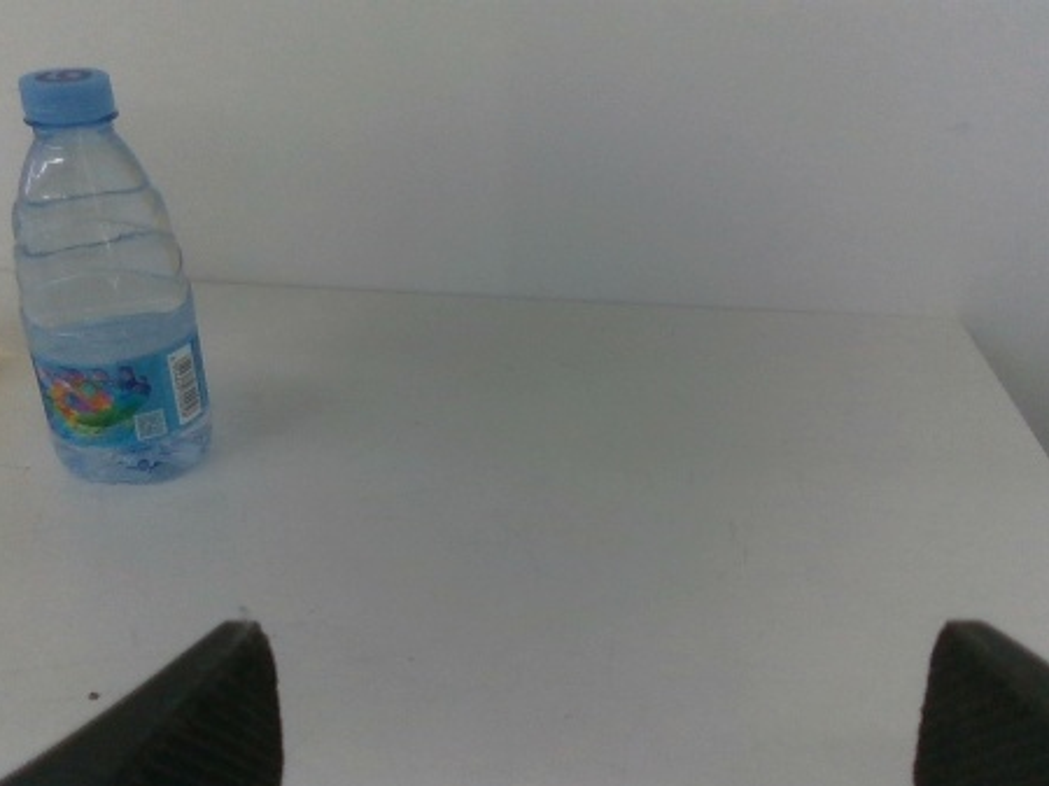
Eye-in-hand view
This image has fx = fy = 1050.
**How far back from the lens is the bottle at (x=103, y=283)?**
Its depth is about 15.9 inches.

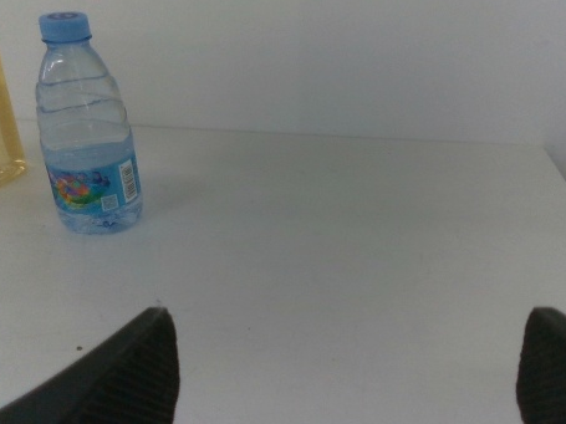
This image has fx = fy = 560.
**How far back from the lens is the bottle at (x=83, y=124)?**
Its depth is about 15.9 inches.

